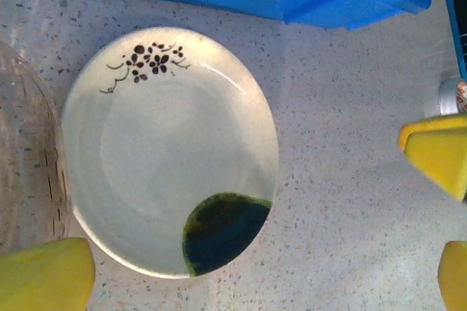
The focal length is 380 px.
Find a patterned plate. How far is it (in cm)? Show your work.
Position in the image: (170, 137)
Edge pixels: (155, 28), (188, 277)
Span in pixels = √((188 - 155)² + (277 - 28)²) = 251 px
Real span ≈ 14.7 cm
Depth = focal length × real span / span in pixels = 380 × 14.7 / 251 = 22.3 cm
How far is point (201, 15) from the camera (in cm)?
27.4
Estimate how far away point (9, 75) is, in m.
0.183
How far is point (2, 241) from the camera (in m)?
0.170
